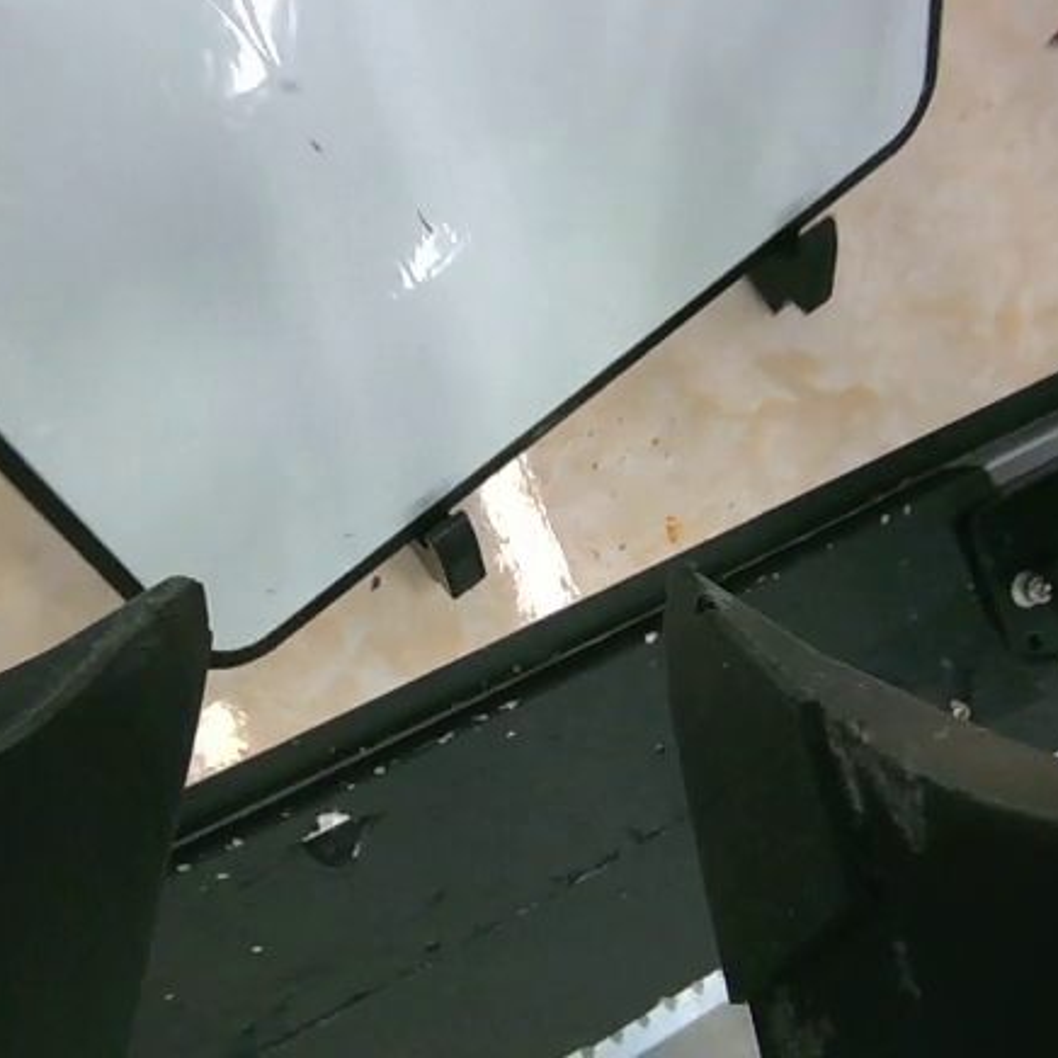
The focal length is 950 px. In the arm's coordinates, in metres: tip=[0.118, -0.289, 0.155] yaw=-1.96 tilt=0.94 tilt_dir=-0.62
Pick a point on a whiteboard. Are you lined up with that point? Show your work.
Whiteboard: at (263, 197)
Going straight down, the gripper lands at: (314, 561)
Offset right in the image ≈ -0.021 m
Offset up in the image ≈ 0.078 m
Image right, in the arm's axes = (cos(yaw), sin(yaw)) = (cos(-1.96), sin(-1.96)) = (-0.379, -0.925)
Image up, in the arm's axes = (-sin(yaw), cos(yaw)) = (0.925, -0.379)
Move = offset right · image right + offset up · image up = -0.021 · (-0.379, -0.925) + 0.078 · (0.925, -0.379) = (0.080, -0.010) m
Target = tip + move = (0.118, -0.289) + (0.080, -0.010) = (0.198, -0.299) m
Distance to move = √(0.080² + (-0.010)²) = 0.081 m
Lined up (within 0.02 m)? 0.081 ≥ 0.02, so no
